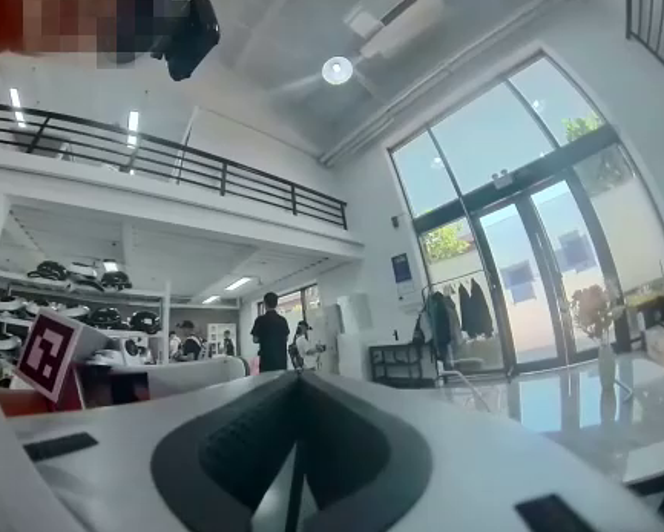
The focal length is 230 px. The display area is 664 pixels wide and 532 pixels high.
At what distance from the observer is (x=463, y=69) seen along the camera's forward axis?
3.203m

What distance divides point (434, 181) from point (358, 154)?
1.854 m

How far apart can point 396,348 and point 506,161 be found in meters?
3.500

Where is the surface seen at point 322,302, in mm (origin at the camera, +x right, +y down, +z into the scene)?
(-195, 810, 5062)

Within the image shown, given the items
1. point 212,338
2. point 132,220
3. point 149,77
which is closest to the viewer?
point 132,220

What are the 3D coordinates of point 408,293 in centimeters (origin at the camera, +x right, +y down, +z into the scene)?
(127.7, 46.4, 381.7)

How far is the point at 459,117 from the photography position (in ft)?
12.152

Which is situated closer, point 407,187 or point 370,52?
point 370,52

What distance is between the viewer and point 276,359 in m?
2.477

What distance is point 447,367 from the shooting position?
3.309 m

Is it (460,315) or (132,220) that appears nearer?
(132,220)

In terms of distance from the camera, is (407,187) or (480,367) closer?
(480,367)

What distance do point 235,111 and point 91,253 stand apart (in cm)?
376.5

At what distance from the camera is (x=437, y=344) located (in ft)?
10.490

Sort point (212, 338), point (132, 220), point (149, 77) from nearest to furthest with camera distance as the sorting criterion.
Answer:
1. point (132, 220)
2. point (149, 77)
3. point (212, 338)

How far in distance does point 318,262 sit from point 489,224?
3.418 metres

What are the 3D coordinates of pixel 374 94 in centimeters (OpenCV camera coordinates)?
(92.5, -335.1, 388.8)

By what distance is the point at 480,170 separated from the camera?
3447mm

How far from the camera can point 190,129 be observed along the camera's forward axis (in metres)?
3.009

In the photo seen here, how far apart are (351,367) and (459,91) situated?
5.286 m

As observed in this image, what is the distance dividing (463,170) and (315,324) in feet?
13.177

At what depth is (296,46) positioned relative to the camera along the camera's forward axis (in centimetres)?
314.4

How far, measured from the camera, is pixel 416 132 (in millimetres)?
4270
